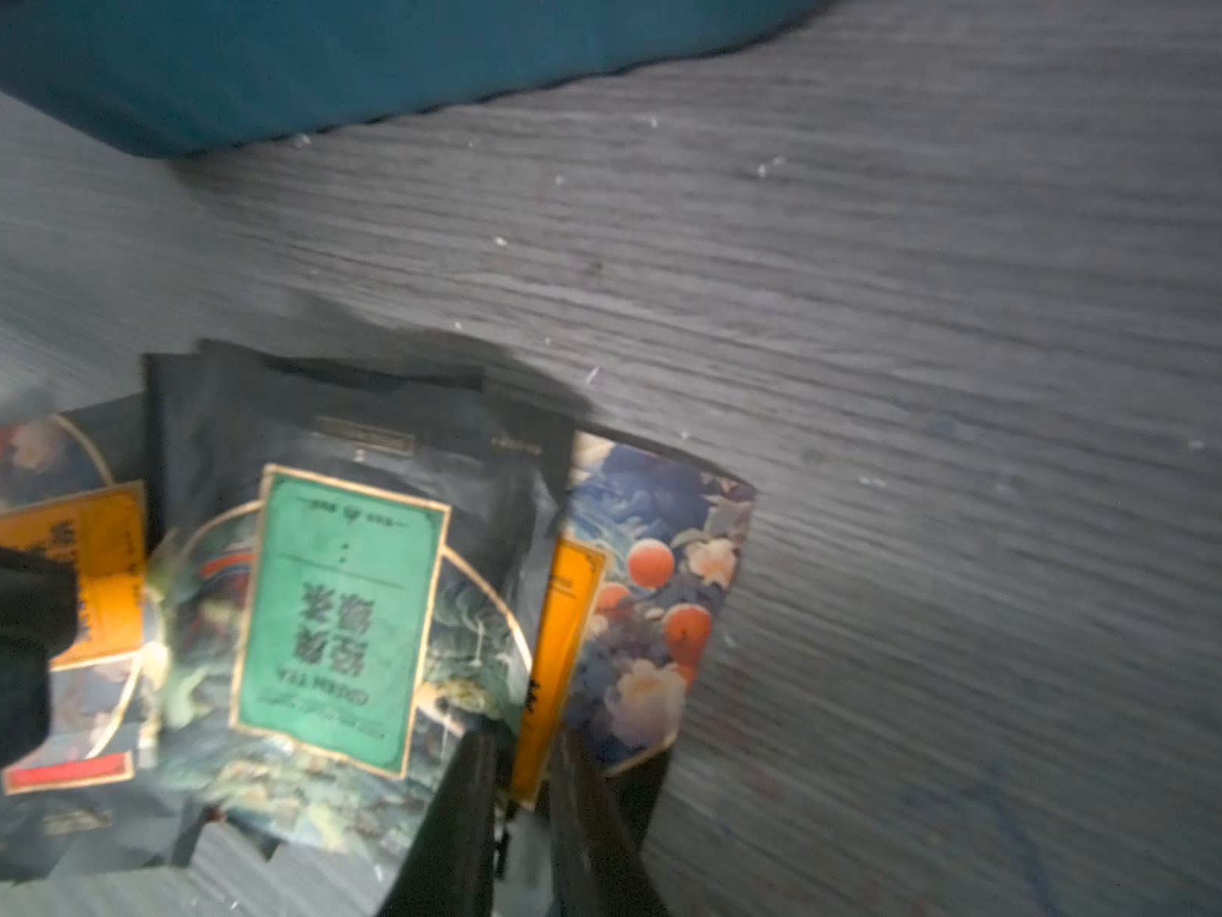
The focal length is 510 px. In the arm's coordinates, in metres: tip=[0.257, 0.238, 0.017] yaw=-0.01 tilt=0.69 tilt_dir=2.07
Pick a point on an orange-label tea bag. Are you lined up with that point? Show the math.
Orange-label tea bag: at (567, 605)
Where the gripper would land if lowered vertically: (540, 754)
Offset right in the image ≈ 0.008 m
Offset up in the image ≈ 0.026 m
Image right, in the arm's axes = (cos(yaw), sin(yaw)) = (cos(-0.01), sin(-0.01)) = (1.000, -0.010)
Image up, in the arm's axes = (-sin(yaw), cos(yaw)) = (0.010, 1.000)
Move = offset right × image right + offset up × image up = 0.008 × (1.000, -0.010) + 0.026 × (0.010, 1.000) = (0.008, 0.026) m
New position = tip + move = (0.257, 0.238) + (0.008, 0.026) = (0.265, 0.264) m
Length of the move = √(0.008² + 0.026²) = 0.027 m
Lined up (within 0.02 m)? 0.027 ≥ 0.02, so no
